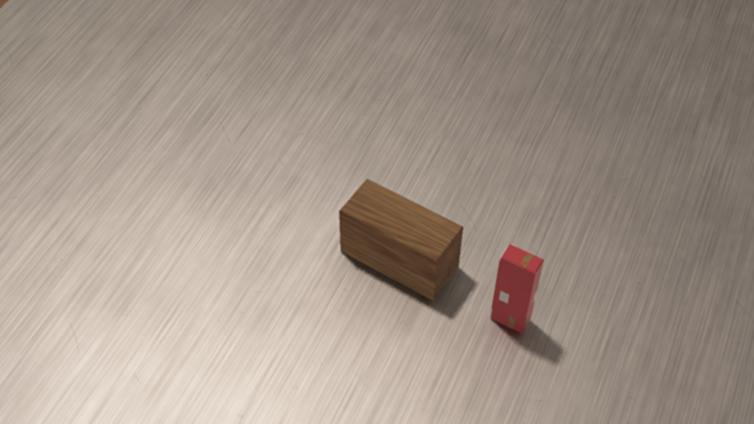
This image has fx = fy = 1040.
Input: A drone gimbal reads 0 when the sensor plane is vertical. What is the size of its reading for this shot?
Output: 52 degrees
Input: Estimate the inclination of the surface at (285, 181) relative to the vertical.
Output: 90 degrees
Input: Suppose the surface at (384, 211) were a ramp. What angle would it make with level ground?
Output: 0 degrees
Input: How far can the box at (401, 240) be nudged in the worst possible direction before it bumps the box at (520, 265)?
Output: 3 centimeters
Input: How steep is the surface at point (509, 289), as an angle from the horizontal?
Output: 90 degrees
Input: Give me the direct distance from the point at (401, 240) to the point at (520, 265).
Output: 8 centimeters
